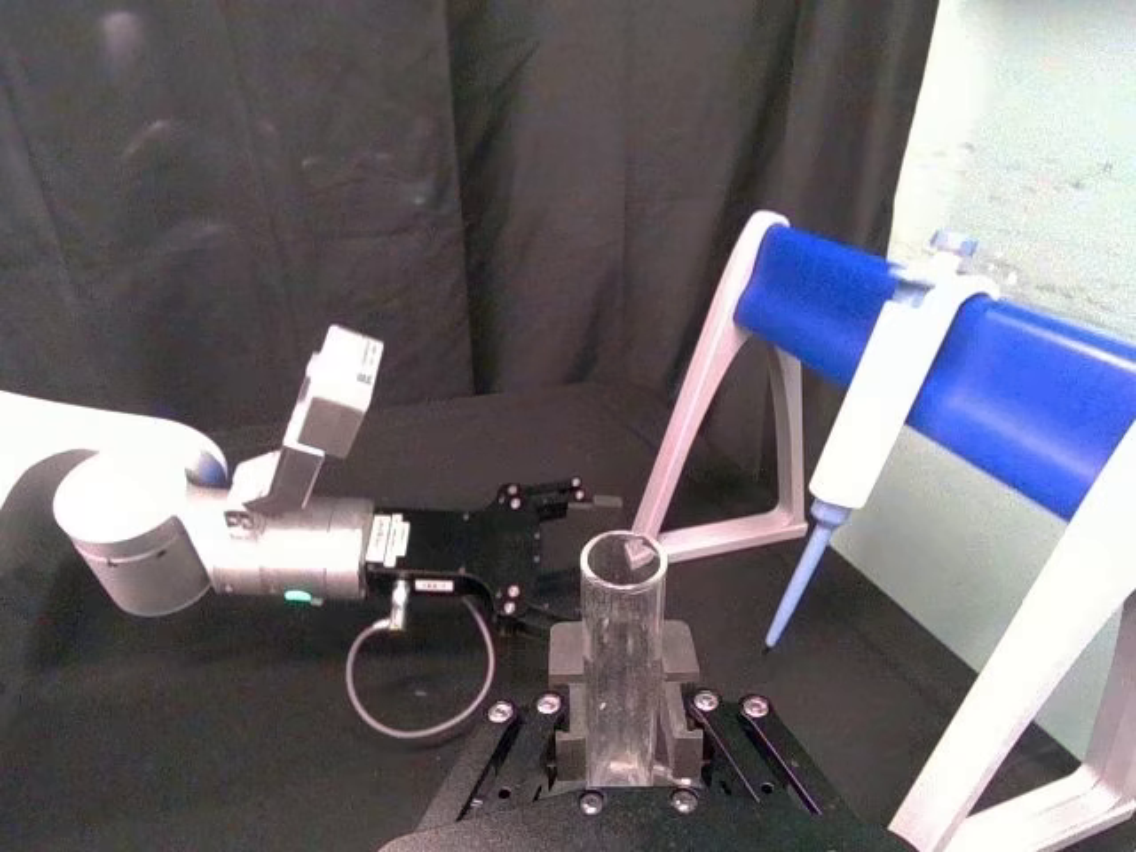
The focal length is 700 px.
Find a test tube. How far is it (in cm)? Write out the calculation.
Location: (622, 563)
Edge pixels: (584, 658), (661, 658)
Size in the image = 661 - 584 = 77 px
True size ≈ 1.5 cm
Depth = focal length * true size / size in the image = 700 * 1.5 / 77 = 13.6 cm
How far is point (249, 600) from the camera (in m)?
0.51
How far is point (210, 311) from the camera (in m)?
0.70
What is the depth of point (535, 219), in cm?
76.3
